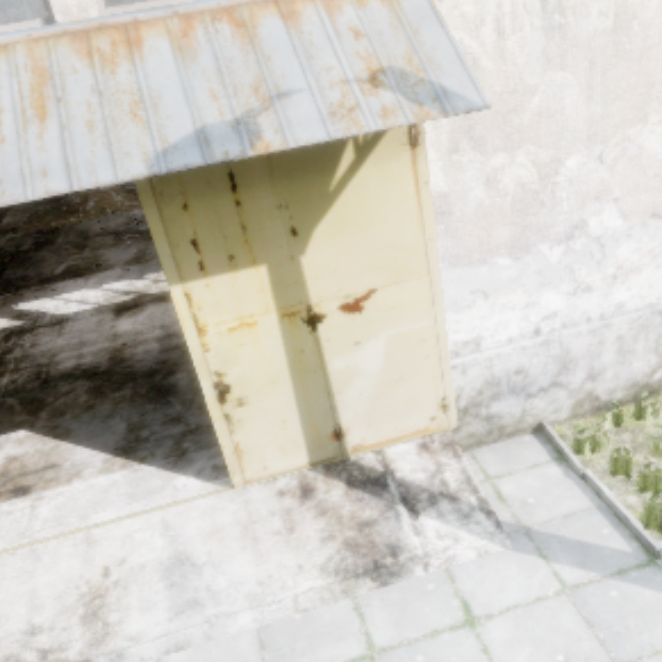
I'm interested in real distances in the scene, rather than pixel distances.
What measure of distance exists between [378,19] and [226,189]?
6.86 feet

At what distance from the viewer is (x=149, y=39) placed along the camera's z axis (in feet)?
21.5

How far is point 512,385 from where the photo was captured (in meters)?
8.97

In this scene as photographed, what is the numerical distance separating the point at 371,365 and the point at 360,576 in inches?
95.0

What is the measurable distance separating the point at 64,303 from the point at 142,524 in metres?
8.68

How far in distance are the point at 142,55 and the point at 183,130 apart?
0.96 metres

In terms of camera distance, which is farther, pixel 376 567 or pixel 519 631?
pixel 376 567

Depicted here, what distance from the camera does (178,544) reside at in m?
8.16

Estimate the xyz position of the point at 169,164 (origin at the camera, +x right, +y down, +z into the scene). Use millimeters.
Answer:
(-1158, -1179, 5710)

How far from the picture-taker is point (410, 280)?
8.15 m

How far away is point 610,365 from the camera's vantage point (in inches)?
360

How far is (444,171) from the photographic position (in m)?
7.79

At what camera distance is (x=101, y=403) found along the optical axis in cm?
1146

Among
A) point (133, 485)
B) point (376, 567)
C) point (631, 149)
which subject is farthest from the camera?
point (133, 485)

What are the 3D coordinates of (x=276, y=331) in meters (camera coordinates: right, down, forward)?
(-0.56, 0.04, 8.07)

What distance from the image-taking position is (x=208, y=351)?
26.2ft

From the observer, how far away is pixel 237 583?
7616mm

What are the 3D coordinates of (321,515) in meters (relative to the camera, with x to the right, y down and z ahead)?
(-0.09, 2.14, 8.20)

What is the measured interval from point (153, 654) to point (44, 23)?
19.1 ft

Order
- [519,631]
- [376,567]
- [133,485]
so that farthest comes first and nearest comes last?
[133,485] → [376,567] → [519,631]

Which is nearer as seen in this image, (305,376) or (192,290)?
(192,290)

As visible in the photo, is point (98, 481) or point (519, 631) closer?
point (519, 631)

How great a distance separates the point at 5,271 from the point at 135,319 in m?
6.22
